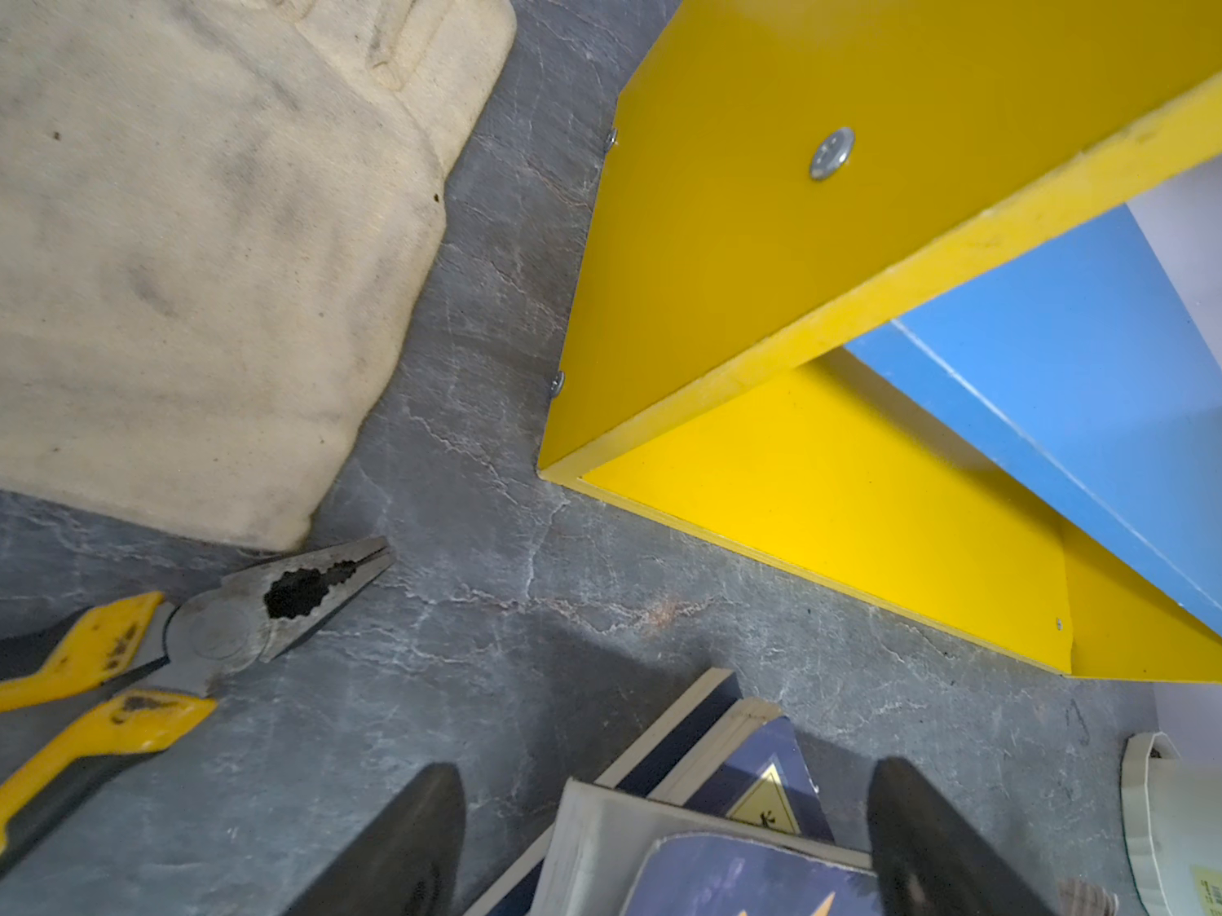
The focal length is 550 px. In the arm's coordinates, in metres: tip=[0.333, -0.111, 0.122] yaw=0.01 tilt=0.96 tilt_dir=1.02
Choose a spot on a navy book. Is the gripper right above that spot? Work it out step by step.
Navy book: at (737, 908)
Spot straight below the gripper: (444, 738)
Gap right in the picture ≈ 0.070 m
Gap up in the picture ≈ -0.043 m
Picture right, in the arm's axes = (cos(yaw), sin(yaw)) = (cos(0.01), sin(0.01)) = (1.000, 0.010)
Picture up, in the arm's axes = (-sin(yaw), cos(yaw)) = (-0.010, 1.000)
Move = gap right × picture right + gap up × picture up = 0.070 × (1.000, 0.010) + (-0.043) × (-0.010, 1.000) = (0.070, -0.042) m
Target = tip + move = (0.333, -0.111) + (0.070, -0.042) = (0.403, -0.153) m
Length of the move = √(0.070² + (-0.042)²) = 0.082 m
Lined up (within 0.02 m)? 0.082 ≥ 0.02, so no
